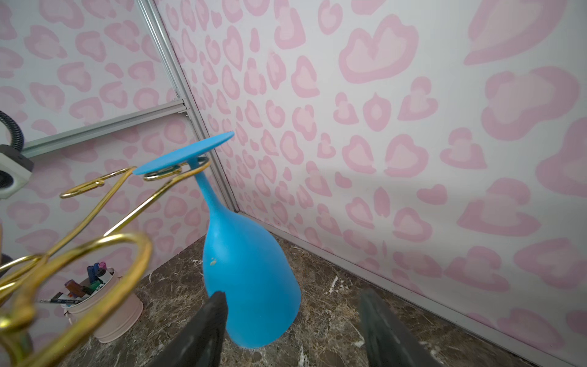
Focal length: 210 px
Q1. depth from camera for the spot at pixel column 78, row 181
(1) 53 cm
(2) 172 cm
(3) 96 cm
A1. (1) 53 cm

Q2. What's the depth to the spot at pixel column 195, row 121?
(1) 36 cm
(2) 243 cm
(3) 128 cm
(4) 68 cm
A2. (4) 68 cm

Q3. Of the spot at pixel column 430, row 99 and the spot at pixel column 392, row 224, is the latter farther from the camera?
(1) No
(2) Yes
A3. (2) Yes

Q4. How far is the spot at pixel column 122, row 131 from the spot at pixel column 78, row 181?
(1) 16 cm
(2) 8 cm
A4. (1) 16 cm

Q5. What is the distance between the camera and the spot at pixel column 310, row 103?
(1) 37 cm
(2) 69 cm
A5. (1) 37 cm

Q6. Please identify which of the spot at pixel column 414, row 184 and the spot at pixel column 122, row 131 is nearest the camera.
(1) the spot at pixel column 122, row 131
(2) the spot at pixel column 414, row 184
A6. (2) the spot at pixel column 414, row 184

